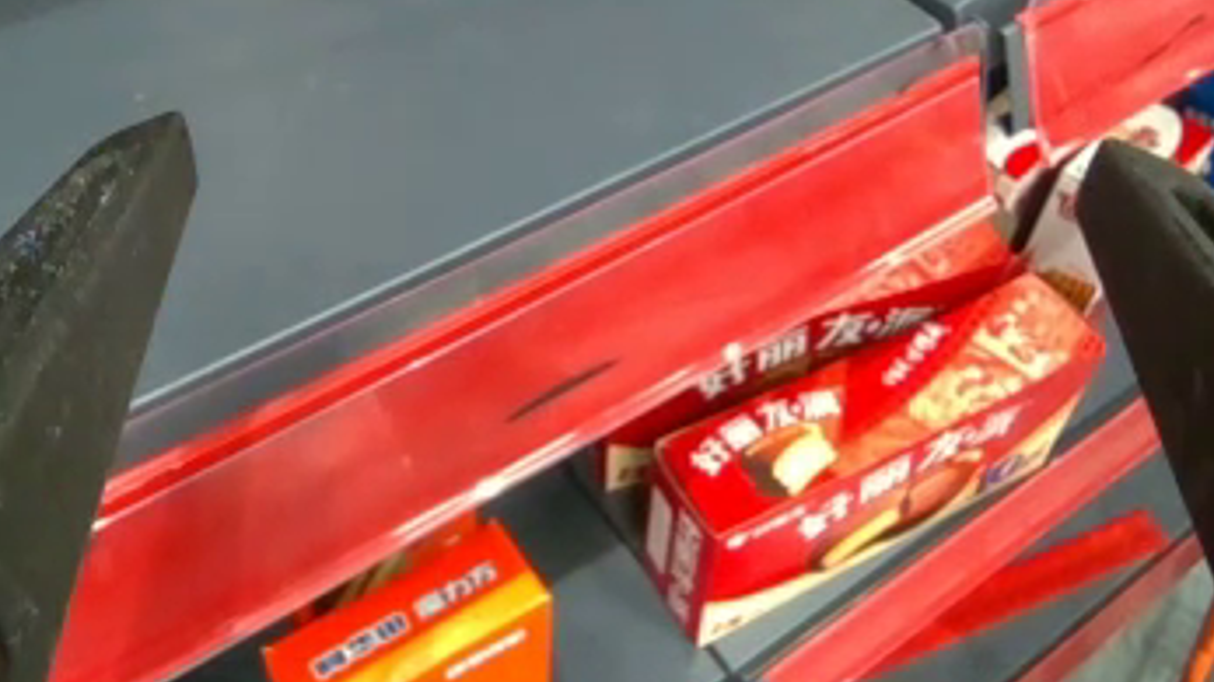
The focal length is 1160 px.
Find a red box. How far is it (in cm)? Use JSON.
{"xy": [813, 477], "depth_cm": 53.1}
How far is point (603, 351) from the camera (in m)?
0.23
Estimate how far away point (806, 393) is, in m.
0.56
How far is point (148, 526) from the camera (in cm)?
19.0
